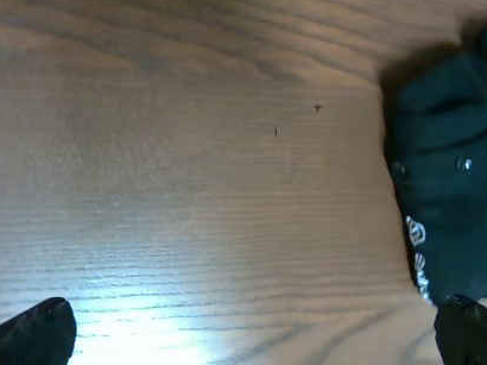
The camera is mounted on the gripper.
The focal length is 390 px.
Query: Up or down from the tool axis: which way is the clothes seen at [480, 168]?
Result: down
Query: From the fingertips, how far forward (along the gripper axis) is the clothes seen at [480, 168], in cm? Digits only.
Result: 18.5
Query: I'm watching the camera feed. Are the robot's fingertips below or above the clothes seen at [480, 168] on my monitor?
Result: below
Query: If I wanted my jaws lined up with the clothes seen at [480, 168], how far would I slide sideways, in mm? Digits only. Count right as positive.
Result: +163
